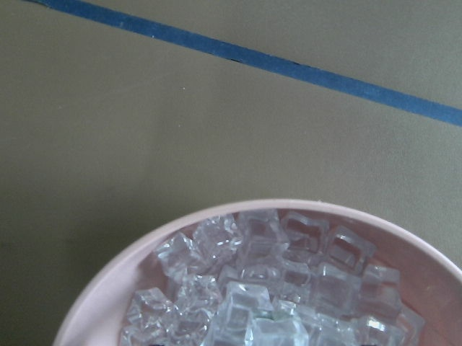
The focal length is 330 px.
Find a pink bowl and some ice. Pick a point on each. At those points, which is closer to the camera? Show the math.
Pink bowl: at (430, 277), depth ~ 15.1 cm
Ice: at (180, 257), depth ~ 17.4 cm
Compare the depths: 15.1 < 17.4
Closer: pink bowl
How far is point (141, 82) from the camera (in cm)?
22.0
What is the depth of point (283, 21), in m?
0.21
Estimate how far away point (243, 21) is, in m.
0.21
